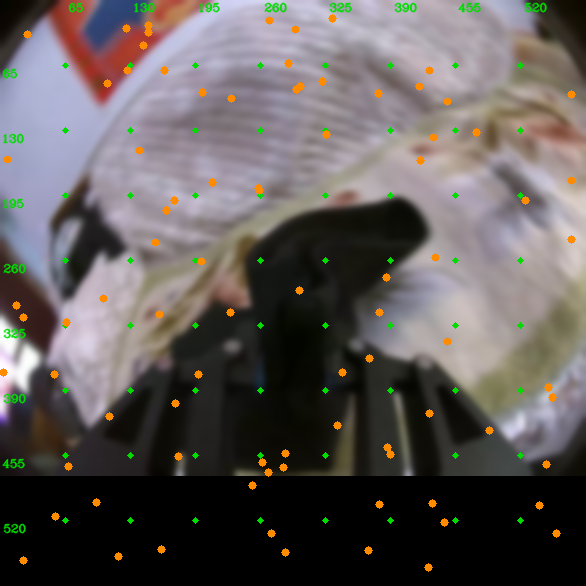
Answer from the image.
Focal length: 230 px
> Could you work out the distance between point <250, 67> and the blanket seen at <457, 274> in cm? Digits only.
47.5
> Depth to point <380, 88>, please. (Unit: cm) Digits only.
36.7
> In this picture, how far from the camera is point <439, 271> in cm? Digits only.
19.3
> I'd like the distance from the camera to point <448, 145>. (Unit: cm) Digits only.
29.2
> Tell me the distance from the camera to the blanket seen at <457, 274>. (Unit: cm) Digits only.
17.7
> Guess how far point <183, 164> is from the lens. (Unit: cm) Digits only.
48.8
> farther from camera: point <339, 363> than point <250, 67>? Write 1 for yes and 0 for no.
0
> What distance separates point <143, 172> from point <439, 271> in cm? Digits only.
67.2
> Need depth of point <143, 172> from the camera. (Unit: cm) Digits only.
49.5
